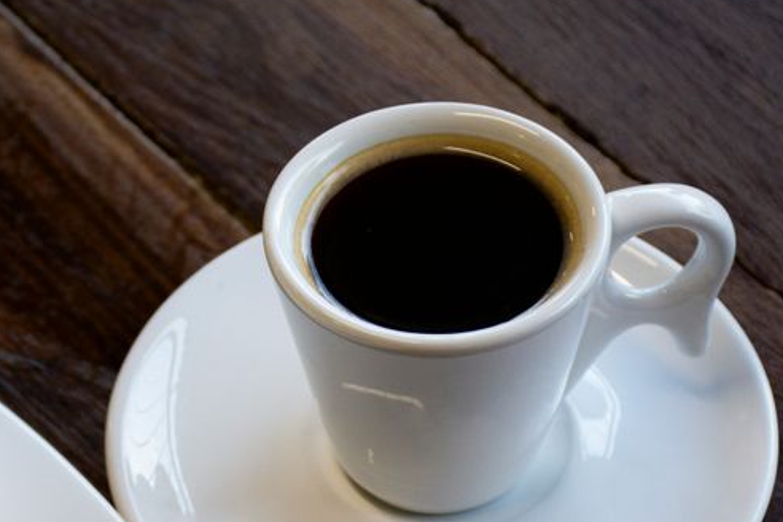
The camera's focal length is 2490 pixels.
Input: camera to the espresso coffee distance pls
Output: 426 mm.
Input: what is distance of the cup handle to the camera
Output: 440 mm.
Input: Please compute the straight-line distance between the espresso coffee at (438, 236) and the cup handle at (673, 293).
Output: 46 mm.
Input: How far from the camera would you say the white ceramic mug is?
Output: 410 mm.
